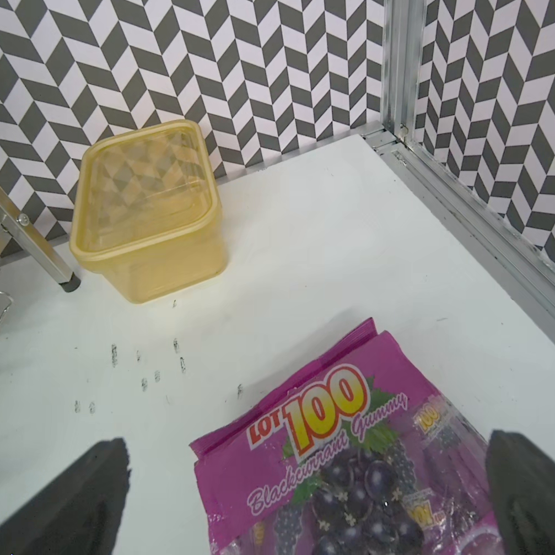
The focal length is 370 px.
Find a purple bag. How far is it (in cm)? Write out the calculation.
Pixel: (348, 468)
Opposite edges: (203, 436), (480, 436)
Apparent size = 480 - 203 = 277 px
Physical size: about 14.4 cm
Depth = focal length * physical size / apparent size = 370 * 14.4 / 277 = 19.2 cm
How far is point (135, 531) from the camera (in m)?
0.221
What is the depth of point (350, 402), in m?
0.194
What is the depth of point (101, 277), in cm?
35.6
